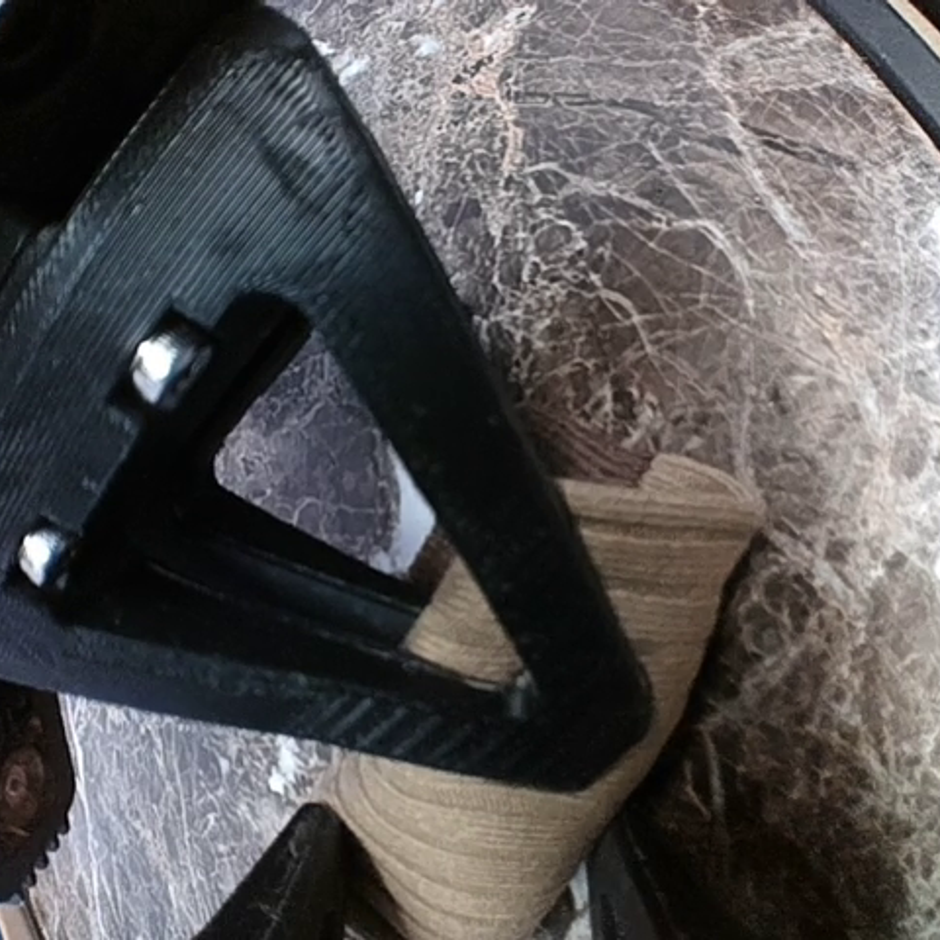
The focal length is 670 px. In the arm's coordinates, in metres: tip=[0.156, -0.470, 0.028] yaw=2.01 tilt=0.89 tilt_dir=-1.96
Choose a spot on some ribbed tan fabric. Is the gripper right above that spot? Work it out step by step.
Ribbed tan fabric: at (474, 856)
Spot straight below the gripper: (466, 823)
Offset right in the picture: about 0.009 m
Offset up in the picture: about -0.001 m
Picture right, in the arm's axes = (cos(yaw), sin(yaw)) = (cos(2.01), sin(2.01)) = (-0.425, 0.905)
Picture up, in the arm's axes = (-sin(yaw), cos(yaw)) = (-0.905, -0.425)
Move = offset right * picture right + offset up * picture up = 0.009 * (-0.425, 0.905) + (-0.001) * (-0.905, -0.425) = (-0.003, 0.009) m
Goal = tip + move = (0.156, -0.470) + (-0.003, 0.009) = (0.153, -0.461) m
Length of the move = sqrt((-0.003)^2 + 0.009^2) = 0.009 m
Lined up (within 0.02 m)? 0.009 < 0.02, so yes
